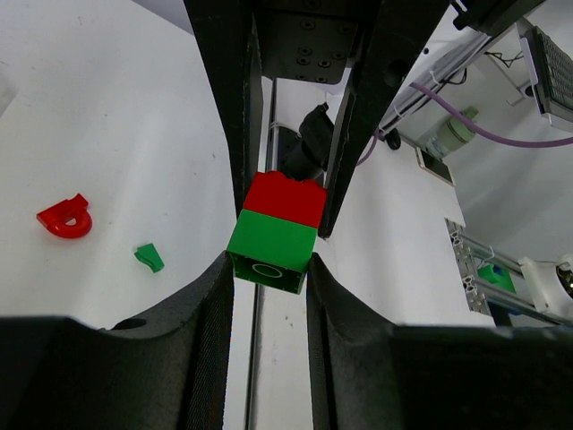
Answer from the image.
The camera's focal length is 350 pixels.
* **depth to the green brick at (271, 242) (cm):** 13.8
